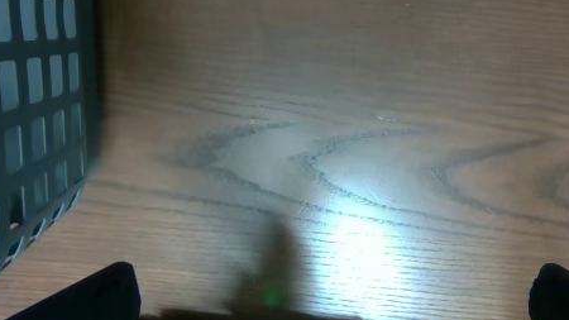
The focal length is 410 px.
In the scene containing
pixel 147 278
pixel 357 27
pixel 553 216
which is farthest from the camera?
pixel 147 278

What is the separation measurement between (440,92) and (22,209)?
29.8cm

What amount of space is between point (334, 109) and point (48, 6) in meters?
0.205

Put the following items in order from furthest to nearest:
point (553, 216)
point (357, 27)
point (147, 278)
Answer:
point (147, 278) > point (553, 216) > point (357, 27)

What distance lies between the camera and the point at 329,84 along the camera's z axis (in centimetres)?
32.8

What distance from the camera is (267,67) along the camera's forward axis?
330 mm

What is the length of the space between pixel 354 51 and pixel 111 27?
19.2 centimetres

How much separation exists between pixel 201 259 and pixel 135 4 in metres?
0.224

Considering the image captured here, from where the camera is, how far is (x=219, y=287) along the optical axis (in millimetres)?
396

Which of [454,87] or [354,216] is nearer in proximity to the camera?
[454,87]

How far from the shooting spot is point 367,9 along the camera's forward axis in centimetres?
30.7

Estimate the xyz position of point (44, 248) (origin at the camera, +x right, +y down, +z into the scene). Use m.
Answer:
(-0.216, 0.080, 0.403)

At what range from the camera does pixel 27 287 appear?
41.8cm

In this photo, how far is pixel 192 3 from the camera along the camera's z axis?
0.322 meters

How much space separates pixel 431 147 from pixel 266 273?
188 mm

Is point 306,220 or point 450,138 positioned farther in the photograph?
point 306,220

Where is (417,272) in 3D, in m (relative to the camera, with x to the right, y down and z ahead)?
(0.123, 0.103, 0.369)

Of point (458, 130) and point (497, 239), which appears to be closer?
point (458, 130)

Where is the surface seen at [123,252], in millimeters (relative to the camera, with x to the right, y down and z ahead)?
(-145, 83, 396)

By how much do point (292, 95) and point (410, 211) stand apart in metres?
0.143

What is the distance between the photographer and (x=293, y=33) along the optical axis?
1.047 ft

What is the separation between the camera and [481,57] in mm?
306

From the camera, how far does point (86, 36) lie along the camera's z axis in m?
0.322
